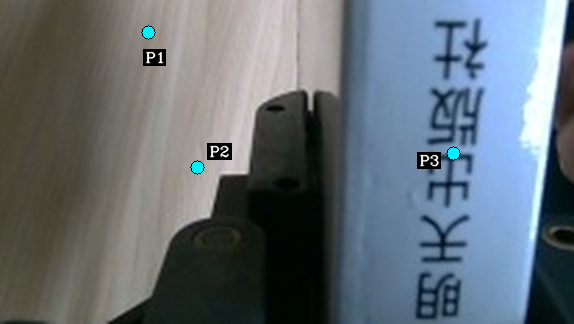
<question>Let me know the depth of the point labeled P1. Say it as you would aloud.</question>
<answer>Two hundred twenty-nine millimetres</answer>
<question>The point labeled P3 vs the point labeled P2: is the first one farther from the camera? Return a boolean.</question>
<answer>False</answer>
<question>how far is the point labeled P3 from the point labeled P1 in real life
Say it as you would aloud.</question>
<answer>One hundred ninety-three millimetres</answer>
